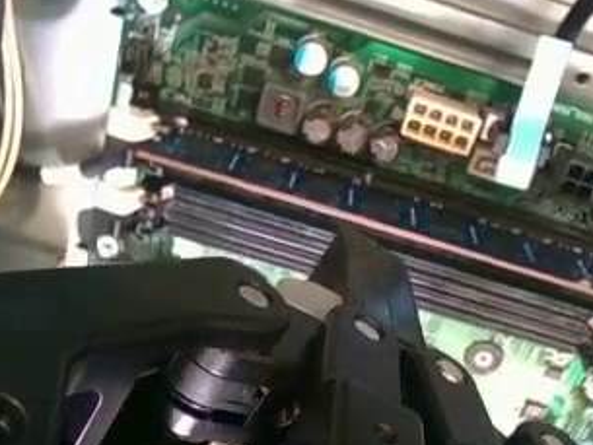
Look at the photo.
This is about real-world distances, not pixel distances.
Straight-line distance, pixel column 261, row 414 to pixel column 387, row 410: 22 millimeters.
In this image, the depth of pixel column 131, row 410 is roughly 104 millimeters.
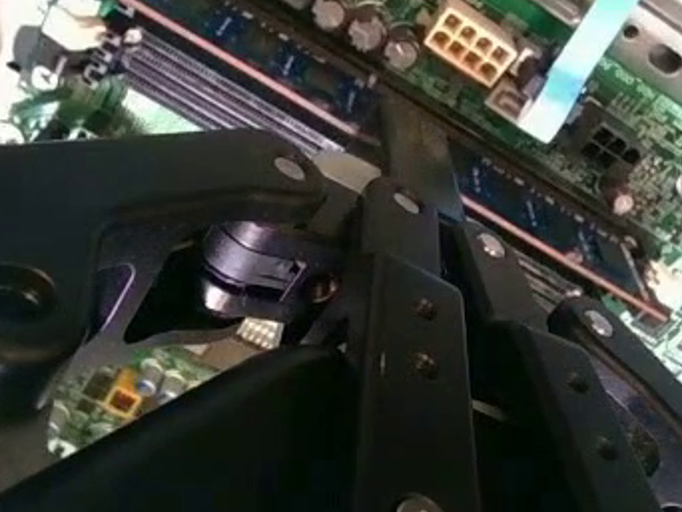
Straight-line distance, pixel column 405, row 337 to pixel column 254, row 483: 24 millimeters.
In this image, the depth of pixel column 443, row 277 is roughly 122 millimeters.
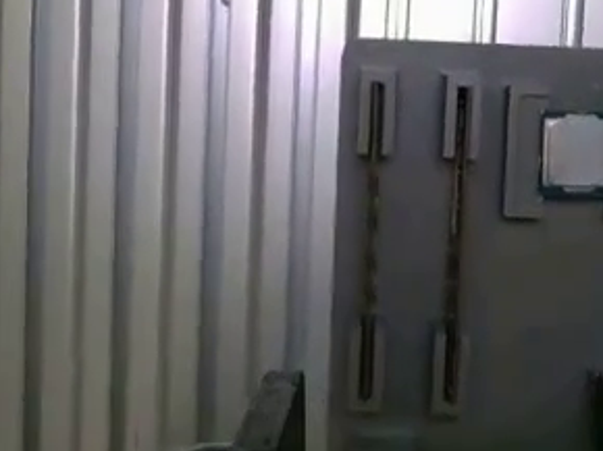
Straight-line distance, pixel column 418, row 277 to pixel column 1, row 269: 189 millimeters.
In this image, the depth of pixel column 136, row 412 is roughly 398 millimeters.
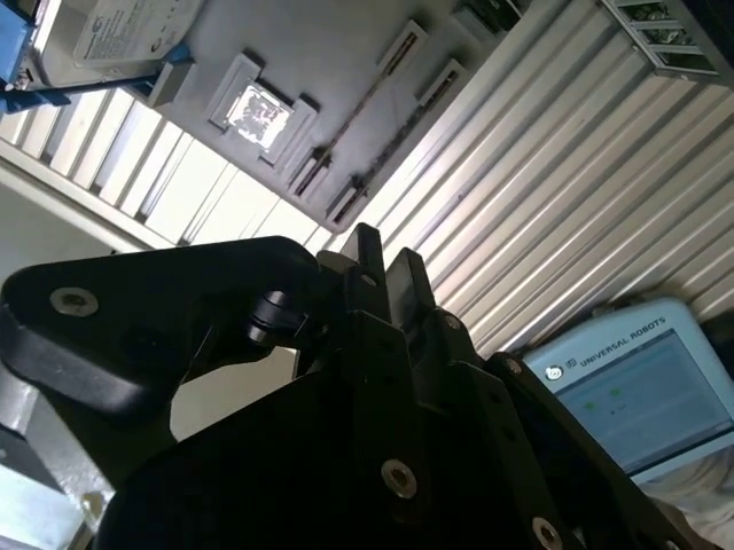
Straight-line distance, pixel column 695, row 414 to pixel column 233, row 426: 516 millimeters.
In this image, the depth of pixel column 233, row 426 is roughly 70 millimeters.
